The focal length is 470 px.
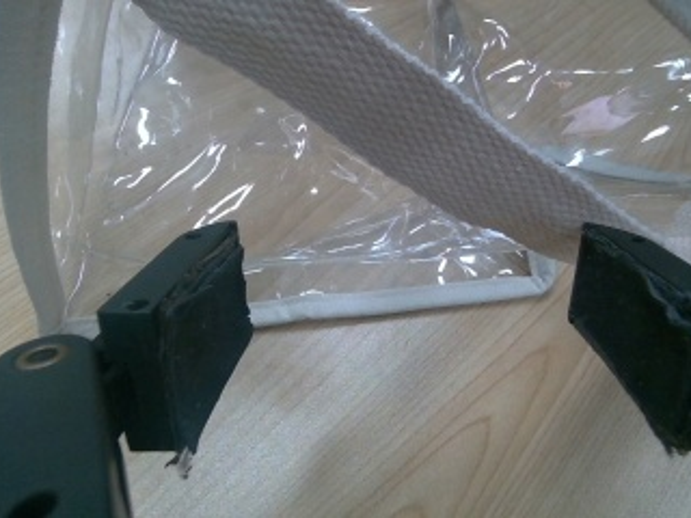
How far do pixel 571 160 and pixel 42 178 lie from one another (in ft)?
0.744

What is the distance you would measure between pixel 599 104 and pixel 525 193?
8.09 inches

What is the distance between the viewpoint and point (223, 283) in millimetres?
91

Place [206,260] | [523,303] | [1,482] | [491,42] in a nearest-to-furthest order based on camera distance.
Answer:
[1,482] < [206,260] < [523,303] < [491,42]

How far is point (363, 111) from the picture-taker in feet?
0.303

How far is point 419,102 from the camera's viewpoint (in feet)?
0.291

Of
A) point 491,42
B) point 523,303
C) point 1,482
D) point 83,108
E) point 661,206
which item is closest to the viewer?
point 1,482

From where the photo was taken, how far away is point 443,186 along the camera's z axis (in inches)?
4.04

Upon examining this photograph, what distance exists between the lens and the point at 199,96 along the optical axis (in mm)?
257

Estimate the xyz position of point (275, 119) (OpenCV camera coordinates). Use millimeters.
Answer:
(-37, -74, 250)

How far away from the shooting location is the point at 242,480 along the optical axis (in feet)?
0.525

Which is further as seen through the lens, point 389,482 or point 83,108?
point 83,108

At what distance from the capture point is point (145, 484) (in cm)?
16.0

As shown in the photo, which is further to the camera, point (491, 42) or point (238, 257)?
point (491, 42)

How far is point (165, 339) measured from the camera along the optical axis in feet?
0.236

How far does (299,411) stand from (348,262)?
0.066 metres

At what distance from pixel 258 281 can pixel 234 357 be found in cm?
10.5

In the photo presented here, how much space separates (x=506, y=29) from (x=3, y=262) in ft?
0.989

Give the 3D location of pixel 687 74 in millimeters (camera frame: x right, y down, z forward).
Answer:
(214, -116, 276)

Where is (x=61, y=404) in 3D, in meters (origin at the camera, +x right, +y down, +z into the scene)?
(-0.035, 0.018, 0.060)

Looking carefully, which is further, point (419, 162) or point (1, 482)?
point (419, 162)

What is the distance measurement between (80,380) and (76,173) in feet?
0.653

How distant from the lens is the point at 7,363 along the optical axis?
0.069 meters
